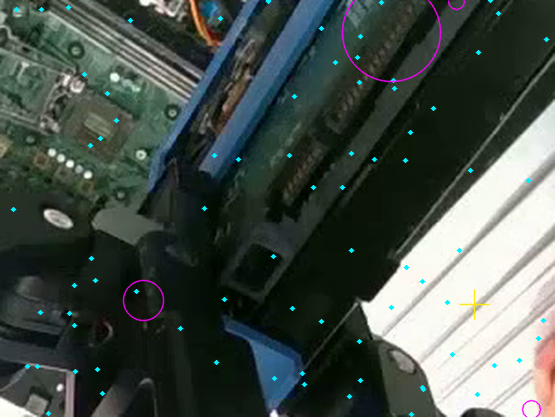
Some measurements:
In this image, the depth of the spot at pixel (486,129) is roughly 11 cm.
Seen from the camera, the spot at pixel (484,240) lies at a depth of 57 cm.
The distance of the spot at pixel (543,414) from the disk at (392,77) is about 53 cm.
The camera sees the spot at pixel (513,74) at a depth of 11 cm.
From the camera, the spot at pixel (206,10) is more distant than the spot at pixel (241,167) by 33 cm.
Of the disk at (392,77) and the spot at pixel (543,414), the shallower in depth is the disk at (392,77).
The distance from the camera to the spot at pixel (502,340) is 61 cm.
